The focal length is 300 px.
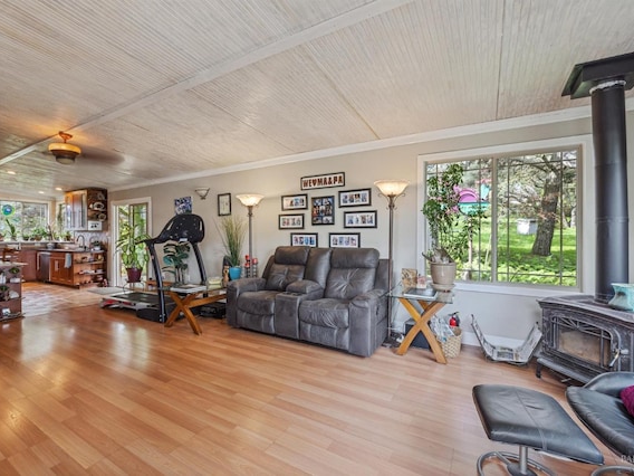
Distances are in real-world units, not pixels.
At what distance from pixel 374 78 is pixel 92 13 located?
195cm

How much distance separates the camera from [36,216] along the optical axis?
860 cm

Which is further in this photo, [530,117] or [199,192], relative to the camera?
[199,192]

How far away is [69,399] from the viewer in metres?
2.19

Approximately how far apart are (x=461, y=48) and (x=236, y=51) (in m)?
1.56

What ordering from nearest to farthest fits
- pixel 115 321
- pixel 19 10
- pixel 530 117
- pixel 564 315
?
pixel 19 10
pixel 564 315
pixel 530 117
pixel 115 321

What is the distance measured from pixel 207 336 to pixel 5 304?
10.9 feet

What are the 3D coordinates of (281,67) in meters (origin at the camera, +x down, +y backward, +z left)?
(-1.31, -2.30, 0.28)

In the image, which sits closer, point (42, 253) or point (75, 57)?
point (75, 57)

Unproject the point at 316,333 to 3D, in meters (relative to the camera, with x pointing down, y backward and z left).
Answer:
(1.06, -3.33, 0.02)

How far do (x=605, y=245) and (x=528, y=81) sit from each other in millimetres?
1435

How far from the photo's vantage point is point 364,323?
10.2ft

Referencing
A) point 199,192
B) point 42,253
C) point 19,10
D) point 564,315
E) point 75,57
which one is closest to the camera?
point 19,10

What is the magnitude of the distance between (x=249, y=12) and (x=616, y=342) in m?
3.24

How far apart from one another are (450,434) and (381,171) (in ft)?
9.73

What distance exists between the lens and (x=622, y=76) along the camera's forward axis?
7.67ft

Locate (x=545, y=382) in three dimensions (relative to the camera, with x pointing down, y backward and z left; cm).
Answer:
(124, -269, -195)

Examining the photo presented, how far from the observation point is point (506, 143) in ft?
11.1

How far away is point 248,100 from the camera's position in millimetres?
2812

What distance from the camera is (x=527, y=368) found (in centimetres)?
298

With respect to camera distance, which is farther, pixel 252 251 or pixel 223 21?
pixel 252 251

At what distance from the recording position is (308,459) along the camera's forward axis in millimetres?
1680

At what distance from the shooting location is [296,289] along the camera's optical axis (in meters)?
3.71
